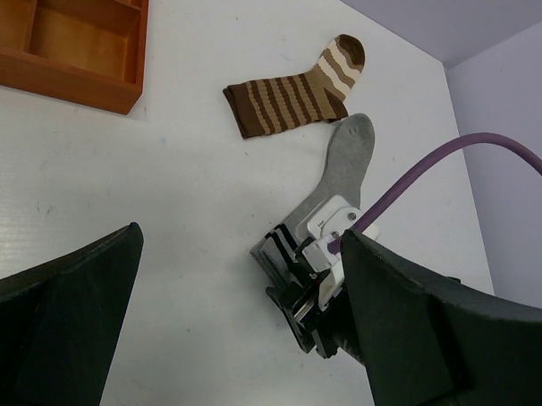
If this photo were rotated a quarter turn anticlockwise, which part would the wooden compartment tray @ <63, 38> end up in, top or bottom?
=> Bottom.
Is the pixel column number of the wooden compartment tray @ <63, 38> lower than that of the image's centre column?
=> Yes.
